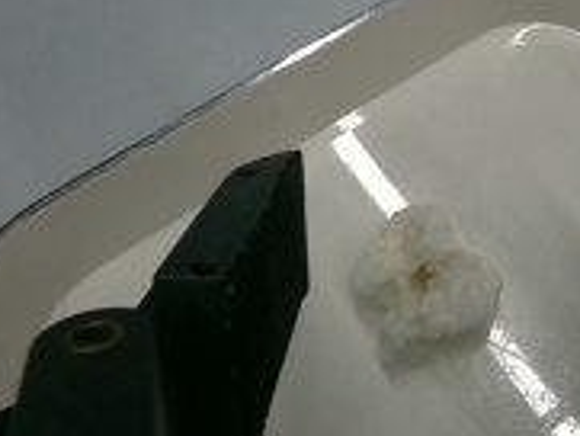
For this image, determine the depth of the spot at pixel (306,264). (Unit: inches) Maybe 4.0in.
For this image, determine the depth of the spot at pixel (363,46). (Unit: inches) Maybe 5.5in.
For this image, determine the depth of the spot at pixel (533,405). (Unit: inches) Maybe 4.6in.
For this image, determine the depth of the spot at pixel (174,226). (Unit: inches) Maybe 5.7in.
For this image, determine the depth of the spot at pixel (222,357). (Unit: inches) Maybe 2.7in.
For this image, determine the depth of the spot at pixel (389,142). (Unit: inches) Maybe 5.6in.
